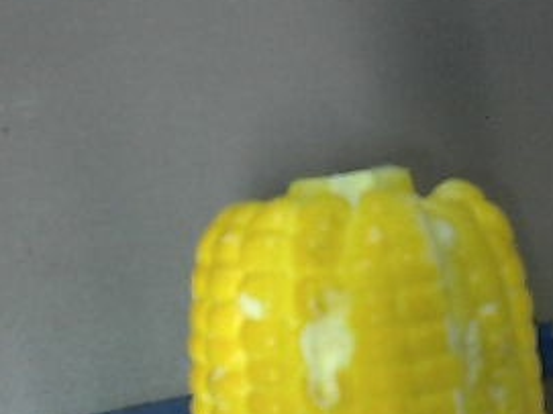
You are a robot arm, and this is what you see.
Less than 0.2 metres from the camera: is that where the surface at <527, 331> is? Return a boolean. True
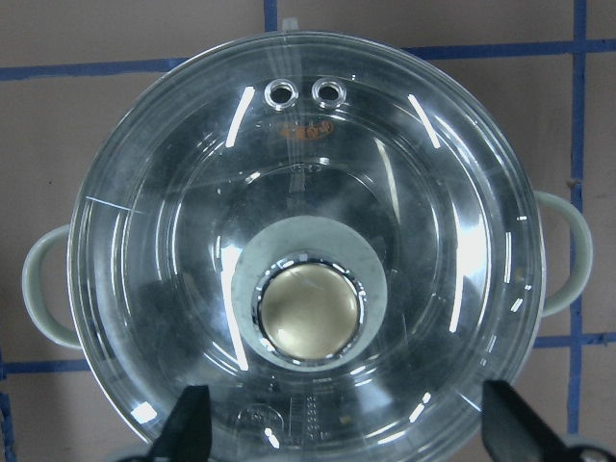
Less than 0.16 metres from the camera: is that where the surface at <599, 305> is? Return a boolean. False
